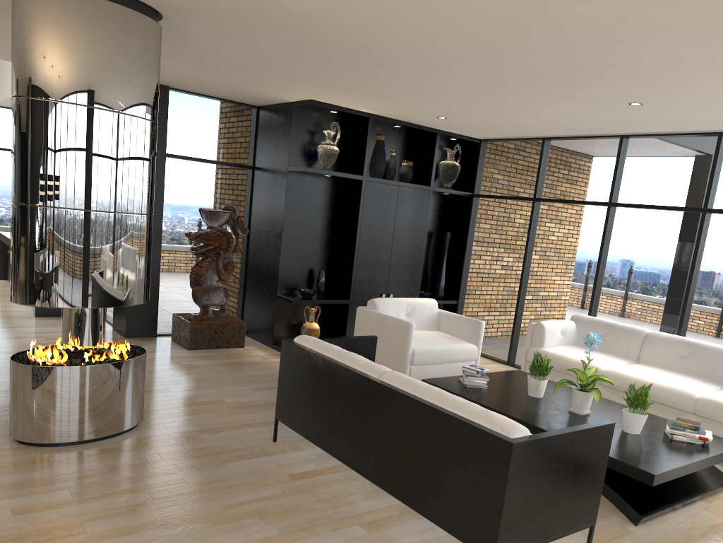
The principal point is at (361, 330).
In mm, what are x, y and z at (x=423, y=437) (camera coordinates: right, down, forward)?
(317, 538, 3166)

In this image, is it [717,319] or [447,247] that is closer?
[717,319]

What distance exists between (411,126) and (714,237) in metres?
3.44

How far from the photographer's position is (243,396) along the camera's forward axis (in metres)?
5.34

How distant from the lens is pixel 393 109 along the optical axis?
6.48 metres

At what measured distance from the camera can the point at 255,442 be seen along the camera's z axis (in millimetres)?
4374

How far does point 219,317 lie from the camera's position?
23.4 feet

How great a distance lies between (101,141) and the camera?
3.68 m

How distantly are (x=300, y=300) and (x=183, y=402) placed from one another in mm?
2207

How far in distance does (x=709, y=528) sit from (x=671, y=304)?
2.92 metres

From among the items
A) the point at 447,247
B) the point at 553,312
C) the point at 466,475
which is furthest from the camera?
the point at 447,247

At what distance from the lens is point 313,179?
706 cm

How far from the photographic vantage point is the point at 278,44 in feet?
14.3

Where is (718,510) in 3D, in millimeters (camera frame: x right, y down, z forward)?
(2348, 1180, 4101)

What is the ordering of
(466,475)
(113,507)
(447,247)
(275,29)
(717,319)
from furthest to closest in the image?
(447,247)
(717,319)
(275,29)
(113,507)
(466,475)

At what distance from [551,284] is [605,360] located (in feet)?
5.08

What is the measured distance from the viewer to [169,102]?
677 centimetres

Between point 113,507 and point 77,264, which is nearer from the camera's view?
point 113,507

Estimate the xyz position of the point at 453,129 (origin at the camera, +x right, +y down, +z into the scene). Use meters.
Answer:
(1.09, -2.39, 7.39)

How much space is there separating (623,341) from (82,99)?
5134 millimetres

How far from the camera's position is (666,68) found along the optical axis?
3.88 metres

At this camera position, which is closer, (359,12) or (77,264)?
(359,12)

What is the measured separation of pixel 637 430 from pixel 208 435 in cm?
301
